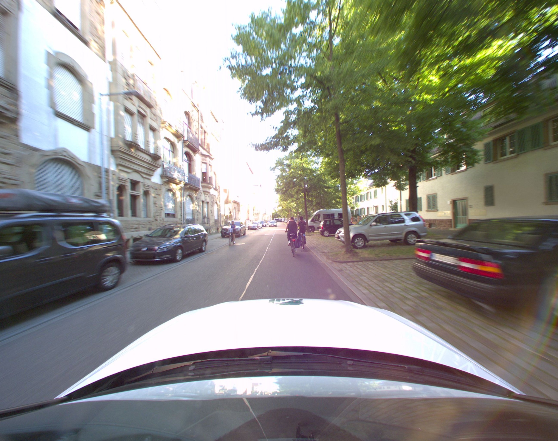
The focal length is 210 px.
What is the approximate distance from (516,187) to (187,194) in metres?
22.5

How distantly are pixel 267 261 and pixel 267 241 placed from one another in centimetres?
752

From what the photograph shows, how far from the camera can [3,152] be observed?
6061 millimetres

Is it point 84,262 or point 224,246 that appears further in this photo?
point 224,246

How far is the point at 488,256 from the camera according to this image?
9.39 ft

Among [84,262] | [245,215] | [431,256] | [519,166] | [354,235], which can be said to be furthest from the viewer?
[245,215]

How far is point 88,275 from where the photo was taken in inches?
178

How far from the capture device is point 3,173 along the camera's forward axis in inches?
238

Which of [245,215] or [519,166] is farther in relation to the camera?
[245,215]

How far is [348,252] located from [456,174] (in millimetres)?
14307

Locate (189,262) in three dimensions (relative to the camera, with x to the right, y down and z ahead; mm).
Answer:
(-3787, 1731, 8498)

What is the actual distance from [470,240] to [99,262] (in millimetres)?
7461

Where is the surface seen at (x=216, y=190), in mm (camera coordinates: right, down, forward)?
(-8292, -3539, 25854)

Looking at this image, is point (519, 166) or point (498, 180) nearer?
point (519, 166)

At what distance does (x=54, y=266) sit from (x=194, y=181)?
15.7 m

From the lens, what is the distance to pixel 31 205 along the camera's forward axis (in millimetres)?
3725

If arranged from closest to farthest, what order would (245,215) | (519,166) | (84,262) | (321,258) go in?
(84,262) < (321,258) < (519,166) < (245,215)

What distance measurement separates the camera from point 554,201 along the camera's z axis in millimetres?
10288

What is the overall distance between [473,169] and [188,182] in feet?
74.3

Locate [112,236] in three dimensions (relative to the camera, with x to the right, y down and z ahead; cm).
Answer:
(-433, 44, 529)

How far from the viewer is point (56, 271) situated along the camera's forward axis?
387 centimetres

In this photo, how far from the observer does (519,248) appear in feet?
9.30

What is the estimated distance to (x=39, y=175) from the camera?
7.15 m
